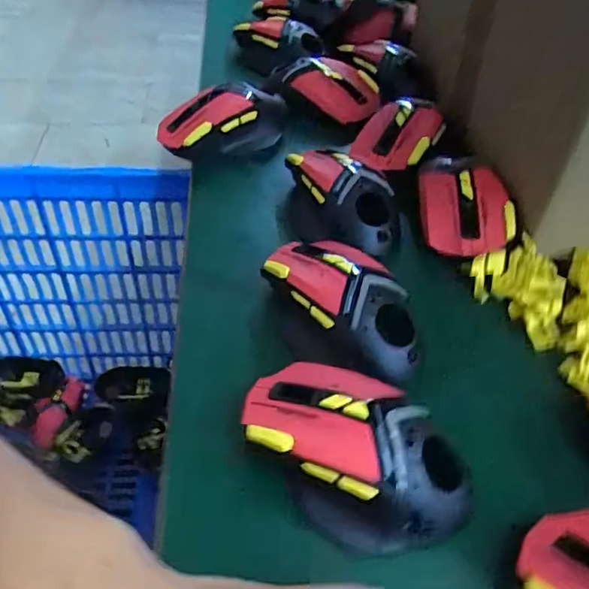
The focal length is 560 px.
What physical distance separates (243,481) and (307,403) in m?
0.057

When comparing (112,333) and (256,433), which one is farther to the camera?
(112,333)

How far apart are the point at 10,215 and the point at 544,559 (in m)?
0.670

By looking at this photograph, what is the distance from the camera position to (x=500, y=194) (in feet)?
1.315

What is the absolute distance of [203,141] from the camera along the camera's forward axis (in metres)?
0.460

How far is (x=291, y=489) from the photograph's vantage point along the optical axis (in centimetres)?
28.3

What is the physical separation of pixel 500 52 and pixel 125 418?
68.7 centimetres

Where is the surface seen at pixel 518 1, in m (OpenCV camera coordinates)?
(0.172, -0.226, 0.431)

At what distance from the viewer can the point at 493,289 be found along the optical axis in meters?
0.375

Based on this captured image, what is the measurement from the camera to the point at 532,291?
0.355 metres

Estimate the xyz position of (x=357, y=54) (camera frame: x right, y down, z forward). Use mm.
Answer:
(63, -238, 554)

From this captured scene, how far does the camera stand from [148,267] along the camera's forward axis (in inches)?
29.50

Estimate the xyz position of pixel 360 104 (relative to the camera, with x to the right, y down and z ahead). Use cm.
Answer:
(6.1, -17.4, 51.4)

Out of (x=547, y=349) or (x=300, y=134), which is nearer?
(x=547, y=349)

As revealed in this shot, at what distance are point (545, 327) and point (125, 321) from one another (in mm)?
624

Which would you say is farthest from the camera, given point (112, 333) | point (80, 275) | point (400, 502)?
point (112, 333)

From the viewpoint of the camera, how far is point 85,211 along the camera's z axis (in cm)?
68.7

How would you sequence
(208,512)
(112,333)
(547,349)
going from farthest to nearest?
(112,333) → (547,349) → (208,512)

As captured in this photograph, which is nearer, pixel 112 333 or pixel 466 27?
pixel 466 27

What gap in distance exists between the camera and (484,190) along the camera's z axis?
1.316 ft

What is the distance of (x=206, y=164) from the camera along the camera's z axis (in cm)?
46.4

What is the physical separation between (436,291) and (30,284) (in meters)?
0.595

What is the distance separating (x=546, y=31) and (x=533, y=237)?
0.636 feet
